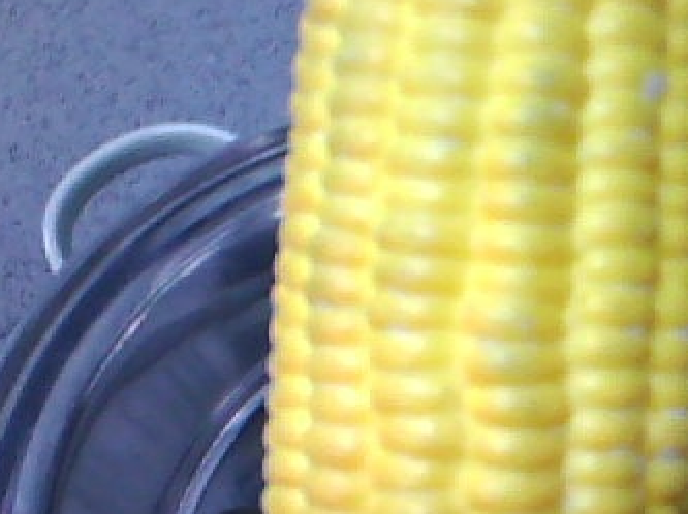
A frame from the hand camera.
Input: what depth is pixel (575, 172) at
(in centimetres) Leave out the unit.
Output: 8.7
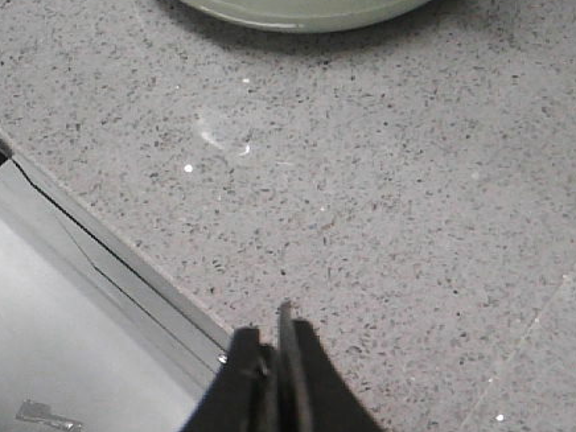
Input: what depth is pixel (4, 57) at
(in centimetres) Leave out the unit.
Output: 36.6
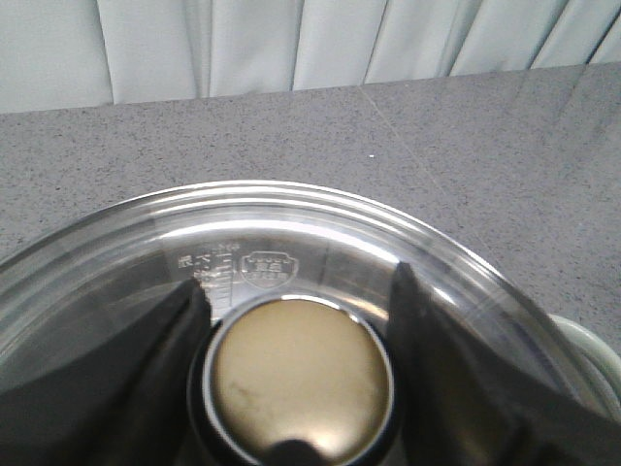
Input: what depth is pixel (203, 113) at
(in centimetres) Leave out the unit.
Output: 48.4
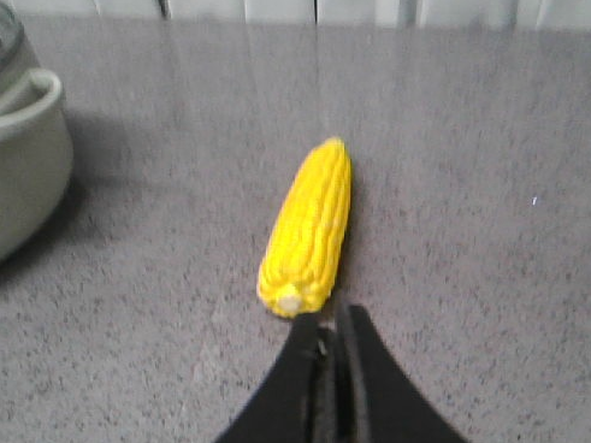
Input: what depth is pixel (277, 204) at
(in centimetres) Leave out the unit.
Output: 47.7
